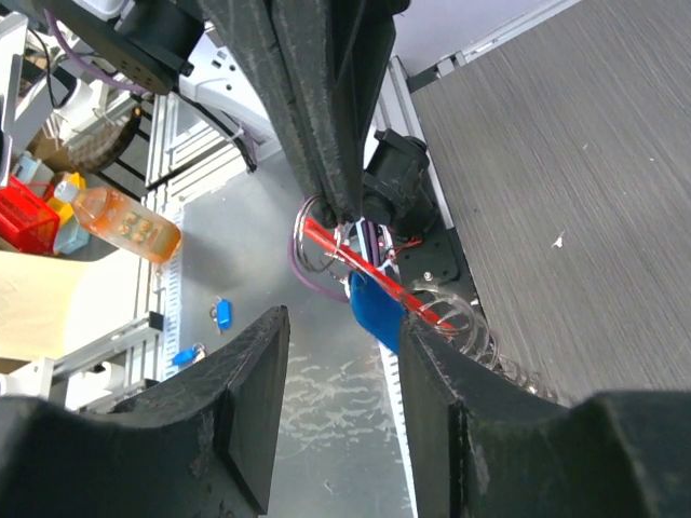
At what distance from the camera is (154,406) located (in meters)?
0.073

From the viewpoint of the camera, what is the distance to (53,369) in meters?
0.845

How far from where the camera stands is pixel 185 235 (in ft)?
2.784

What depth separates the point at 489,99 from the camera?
0.625m

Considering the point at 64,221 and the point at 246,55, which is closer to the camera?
the point at 246,55

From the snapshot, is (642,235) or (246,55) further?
(642,235)

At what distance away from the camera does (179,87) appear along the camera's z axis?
1.456 ft

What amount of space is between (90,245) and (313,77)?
2851 mm

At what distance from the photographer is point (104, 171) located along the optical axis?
1.633m

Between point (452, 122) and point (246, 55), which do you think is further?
point (452, 122)

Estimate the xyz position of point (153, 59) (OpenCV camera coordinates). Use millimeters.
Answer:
(-170, -177, 416)

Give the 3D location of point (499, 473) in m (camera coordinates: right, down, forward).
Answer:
(0.018, 0.026, 0.055)

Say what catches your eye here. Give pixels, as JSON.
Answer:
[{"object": "blue-tagged key", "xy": [374, 308]}]

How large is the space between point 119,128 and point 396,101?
104.2 centimetres

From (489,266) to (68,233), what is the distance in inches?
111.79

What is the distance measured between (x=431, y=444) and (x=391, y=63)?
0.746 metres

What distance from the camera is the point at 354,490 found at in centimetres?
50.1

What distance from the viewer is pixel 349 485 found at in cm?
50.6
